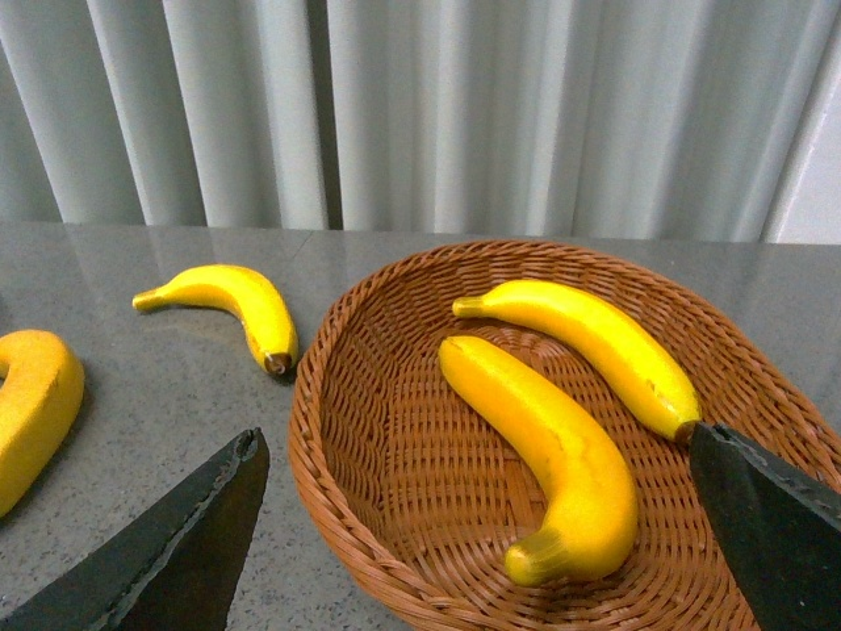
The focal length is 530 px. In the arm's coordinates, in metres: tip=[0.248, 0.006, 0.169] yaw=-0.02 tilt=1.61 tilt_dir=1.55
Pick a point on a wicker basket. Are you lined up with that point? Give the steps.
Wicker basket: pixel (342, 434)
Going straight down, the gripper lands: below the image
Gap right in the image ≈ -0.052 m
Gap up in the image ≈ 0.131 m
Image right, in the arm's axes = (cos(yaw), sin(yaw)) = (cos(-0.02), sin(-0.02)) = (1.000, -0.020)
Image up, in the arm's axes = (-sin(yaw), cos(yaw)) = (0.020, 1.000)
Move = gap right * image right + gap up * image up = -0.052 * (1.000, -0.020) + 0.131 * (0.020, 1.000) = (-0.049, 0.132) m
Target = tip + move = (0.248, 0.006) + (-0.049, 0.132) = (0.199, 0.138) m
Distance to move = sqrt((-0.049)^2 + 0.132^2) = 0.141 m
Lined up (within 0.02 m)? 0.141 >= 0.02, so no
